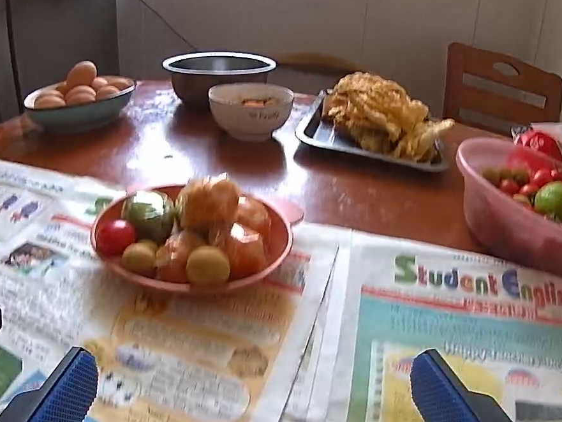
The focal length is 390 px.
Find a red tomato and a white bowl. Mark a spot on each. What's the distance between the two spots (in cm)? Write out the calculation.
Red tomato: pixel (114, 235), depth ≈ 26.4 cm
White bowl: pixel (245, 122), depth ≈ 46.2 cm
Difference across the image ≈ 16.7 cm
Depth difference = 46.2 - 26.4 = 19.8 cm
Total distance = √(difference across the image² + depth difference²) = √(16.7² + 19.8²) = 25.9 cm
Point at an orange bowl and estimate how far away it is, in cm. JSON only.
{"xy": [281, 235], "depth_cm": 29.7}
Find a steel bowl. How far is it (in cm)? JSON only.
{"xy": [195, 73], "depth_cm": 53.5}
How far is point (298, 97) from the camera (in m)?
0.682
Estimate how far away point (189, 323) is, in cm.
25.0
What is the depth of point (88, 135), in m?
0.508
